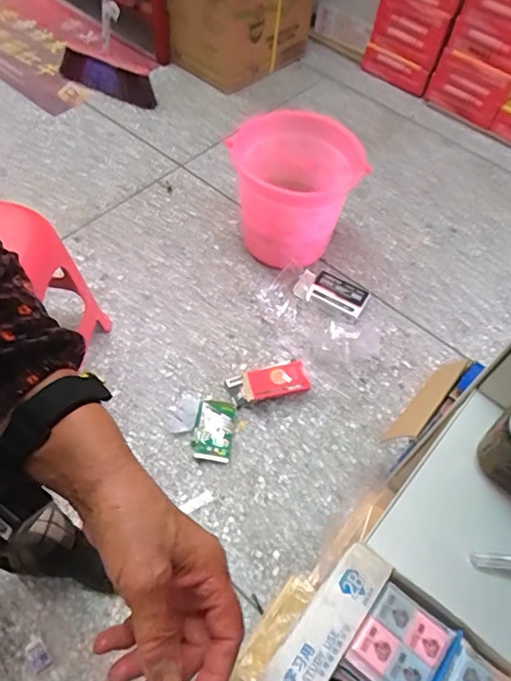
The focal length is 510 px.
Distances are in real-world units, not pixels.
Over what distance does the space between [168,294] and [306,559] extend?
727 millimetres

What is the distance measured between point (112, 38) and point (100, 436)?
1.793m

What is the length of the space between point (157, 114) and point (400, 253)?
96.1 centimetres

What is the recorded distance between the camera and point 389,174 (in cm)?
162.3

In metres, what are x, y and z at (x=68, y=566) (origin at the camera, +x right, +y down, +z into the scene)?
(-0.311, 0.376, 0.857)

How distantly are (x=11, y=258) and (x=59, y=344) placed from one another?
0.076m

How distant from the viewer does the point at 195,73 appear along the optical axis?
180.9 cm

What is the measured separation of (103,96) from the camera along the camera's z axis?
1.748m

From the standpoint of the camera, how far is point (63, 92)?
5.787ft

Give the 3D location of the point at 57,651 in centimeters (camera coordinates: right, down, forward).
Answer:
(-34.7, 54.6, 90.1)

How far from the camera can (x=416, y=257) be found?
1531mm

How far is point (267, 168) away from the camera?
1361mm

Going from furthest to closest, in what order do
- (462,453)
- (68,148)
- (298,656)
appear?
(68,148) > (462,453) > (298,656)

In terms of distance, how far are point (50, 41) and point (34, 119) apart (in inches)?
19.90

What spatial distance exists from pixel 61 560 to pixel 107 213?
97.4 centimetres

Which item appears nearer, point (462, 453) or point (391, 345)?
point (462, 453)

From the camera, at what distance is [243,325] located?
1.326m

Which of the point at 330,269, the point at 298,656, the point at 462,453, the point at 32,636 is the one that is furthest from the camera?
the point at 330,269

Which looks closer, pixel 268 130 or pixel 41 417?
pixel 41 417

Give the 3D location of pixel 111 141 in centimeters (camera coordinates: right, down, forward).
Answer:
(-46.1, -63.6, 164.0)

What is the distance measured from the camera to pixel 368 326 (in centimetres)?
129.5

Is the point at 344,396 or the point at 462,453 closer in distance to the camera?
the point at 462,453

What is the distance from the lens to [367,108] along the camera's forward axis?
1.849 m
